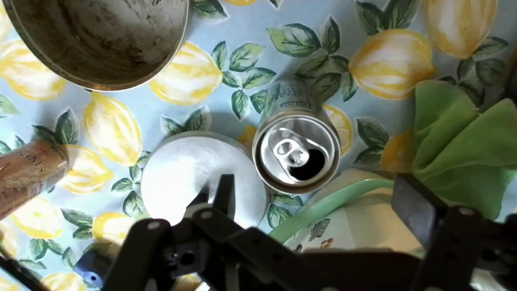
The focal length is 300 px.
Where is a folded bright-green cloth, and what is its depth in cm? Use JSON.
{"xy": [460, 149], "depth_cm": 28.5}
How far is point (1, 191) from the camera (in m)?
0.281
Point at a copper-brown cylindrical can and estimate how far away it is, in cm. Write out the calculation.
Position in the image: (30, 176)
Edges: (11, 151), (38, 194)
Span in pixels = sqrt((38 - 11)**2 + (194 - 151)**2) = 51 px
Physical span ~ 5.3 cm
Depth = focal length * physical span / span in pixels = 300 * 5.3 / 51 = 31.2 cm
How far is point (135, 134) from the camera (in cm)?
35.2
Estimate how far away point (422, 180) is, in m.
0.308
